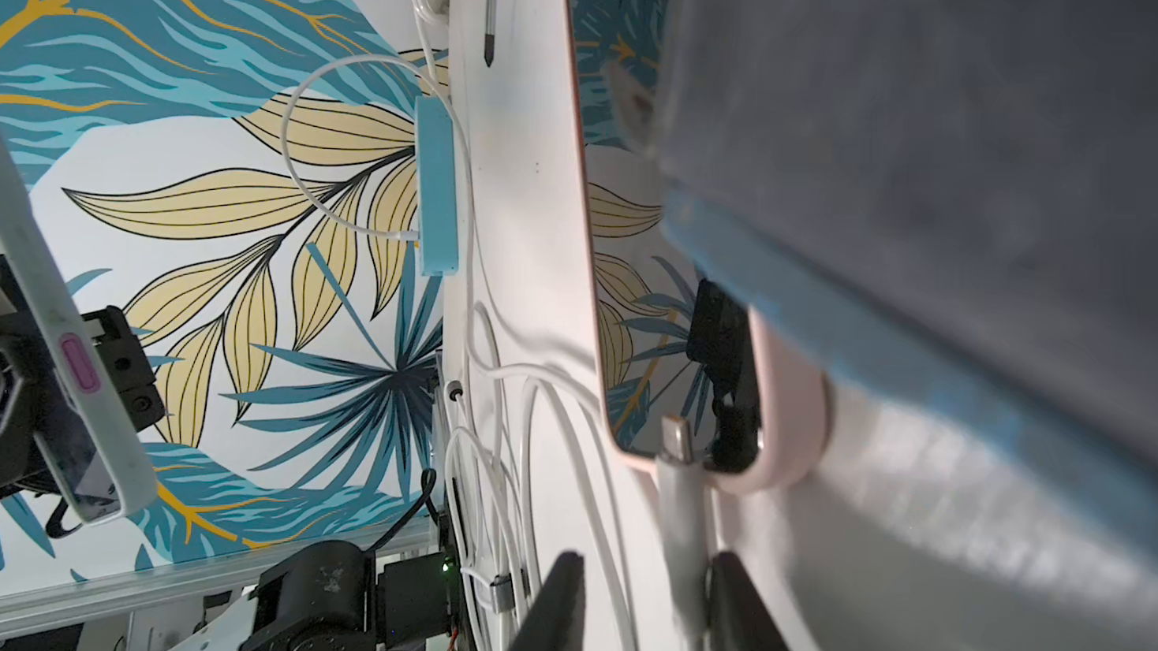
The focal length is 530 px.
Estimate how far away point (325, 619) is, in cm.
39.6
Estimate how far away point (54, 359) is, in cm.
19.5
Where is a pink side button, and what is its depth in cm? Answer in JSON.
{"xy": [85, 376], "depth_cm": 19.5}
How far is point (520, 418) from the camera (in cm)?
27.9
